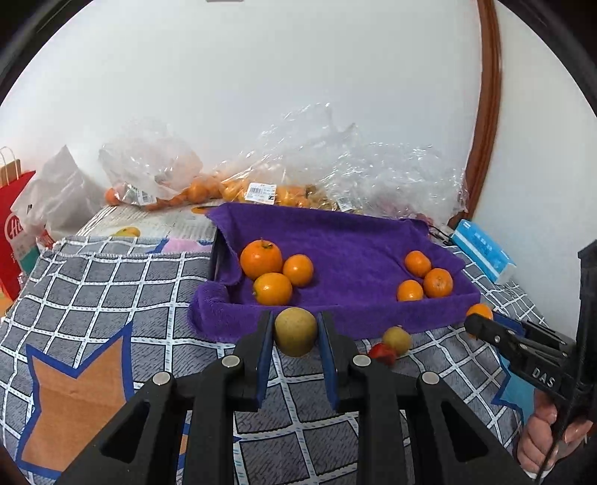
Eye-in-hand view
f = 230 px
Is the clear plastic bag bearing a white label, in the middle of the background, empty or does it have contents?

The bag has contents, as orange fruits are visible inside it.

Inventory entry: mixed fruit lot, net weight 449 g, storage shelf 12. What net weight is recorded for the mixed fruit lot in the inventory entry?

449 g

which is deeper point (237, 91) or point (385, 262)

Point (237, 91)

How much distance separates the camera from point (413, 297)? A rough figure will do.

22 centimetres

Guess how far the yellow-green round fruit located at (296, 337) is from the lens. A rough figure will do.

11 centimetres

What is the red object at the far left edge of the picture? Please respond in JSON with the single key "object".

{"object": "bag"}

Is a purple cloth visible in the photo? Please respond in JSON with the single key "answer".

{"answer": "yes"}

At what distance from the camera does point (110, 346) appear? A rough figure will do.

13 centimetres

